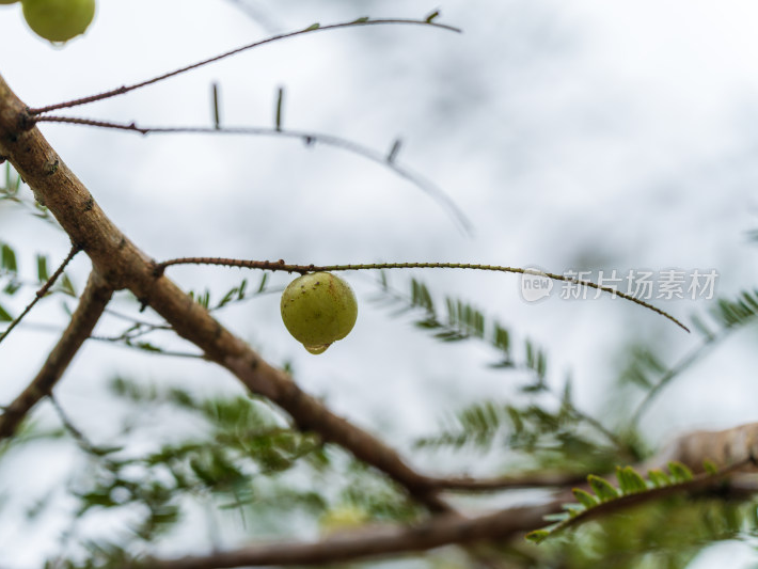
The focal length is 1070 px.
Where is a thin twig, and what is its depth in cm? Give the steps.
Location: (398, 266)
Edge pixels: (163, 262), (689, 330)
Size in the image = √((689 - 163)² + (330 - 262)²) = 530 px
Physical size ≈ 15.2 cm
Depth = focal length · physical size / size in the image = 1070 · 15.2 / 530 = 30.7 cm
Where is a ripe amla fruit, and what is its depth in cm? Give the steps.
Location: (318, 310)
Edge pixels: (318, 272), (318, 352)
Size in the image = 352 - 272 = 80 px
Physical size ≈ 2.4 cm
Depth = focal length · physical size / size in the image = 1070 · 2.4 / 80 = 32.1 cm
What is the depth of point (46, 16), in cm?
28.8
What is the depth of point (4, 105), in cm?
29.5
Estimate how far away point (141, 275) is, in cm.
34.4
